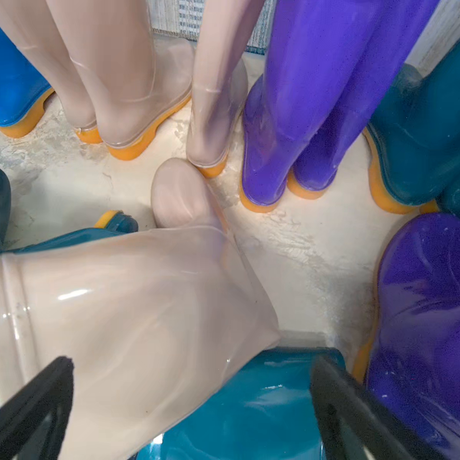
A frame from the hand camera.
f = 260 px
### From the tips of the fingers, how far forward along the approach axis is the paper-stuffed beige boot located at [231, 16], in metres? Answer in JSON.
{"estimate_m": 0.166}

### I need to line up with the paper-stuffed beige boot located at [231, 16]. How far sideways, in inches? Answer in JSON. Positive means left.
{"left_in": -1.0}

